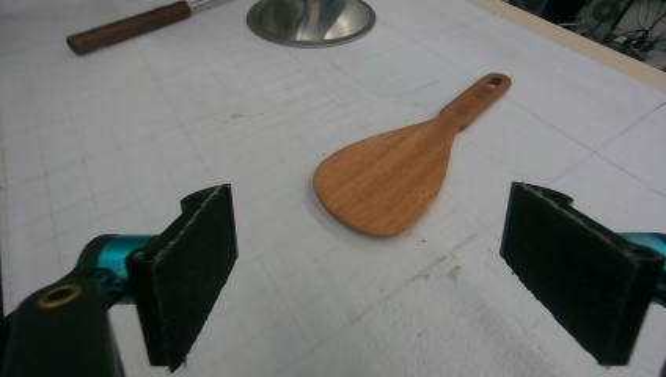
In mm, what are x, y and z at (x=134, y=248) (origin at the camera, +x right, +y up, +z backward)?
(-43, -13, -73)

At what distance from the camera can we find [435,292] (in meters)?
0.18

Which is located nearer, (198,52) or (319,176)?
(319,176)

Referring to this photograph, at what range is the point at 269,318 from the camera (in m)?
0.17

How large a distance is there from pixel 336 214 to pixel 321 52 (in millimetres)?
205

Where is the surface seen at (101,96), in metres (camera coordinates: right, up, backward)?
(-0.199, 0.079, -0.292)

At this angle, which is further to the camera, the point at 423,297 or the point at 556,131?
the point at 556,131

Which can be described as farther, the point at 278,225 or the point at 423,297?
the point at 278,225

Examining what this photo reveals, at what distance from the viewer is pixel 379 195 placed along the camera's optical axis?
8.50 inches

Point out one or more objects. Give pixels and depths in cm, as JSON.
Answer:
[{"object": "paddle", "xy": [393, 172], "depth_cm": 23.0}]

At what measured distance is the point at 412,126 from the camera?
26.0 centimetres

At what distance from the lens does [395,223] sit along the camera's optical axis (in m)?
0.20

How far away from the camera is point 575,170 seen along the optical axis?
9.58 inches

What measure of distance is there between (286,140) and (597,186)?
0.22 metres

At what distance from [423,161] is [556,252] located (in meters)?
0.16

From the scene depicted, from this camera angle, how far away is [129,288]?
0.07 m

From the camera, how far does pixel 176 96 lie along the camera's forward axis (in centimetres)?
29.2

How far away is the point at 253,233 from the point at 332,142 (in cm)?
9.4
